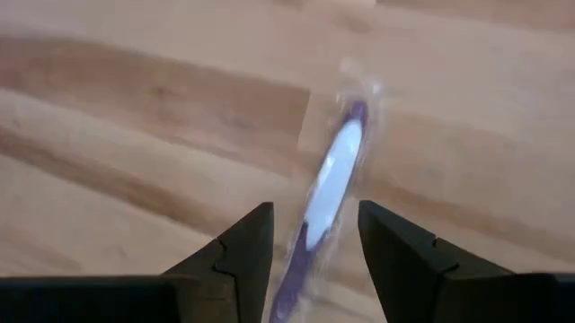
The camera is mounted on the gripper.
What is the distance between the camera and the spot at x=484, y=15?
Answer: Approx. 4.7 in
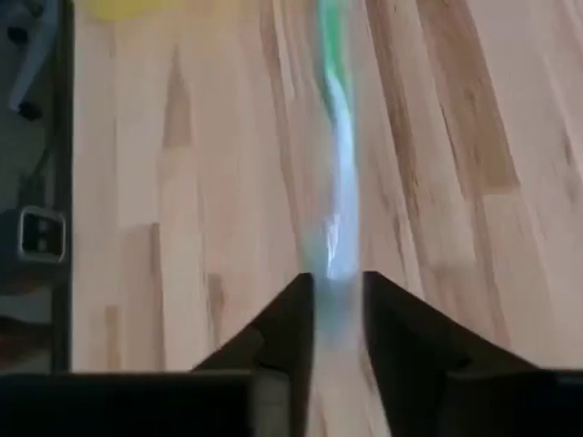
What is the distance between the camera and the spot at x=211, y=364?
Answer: Approx. 2.4 in
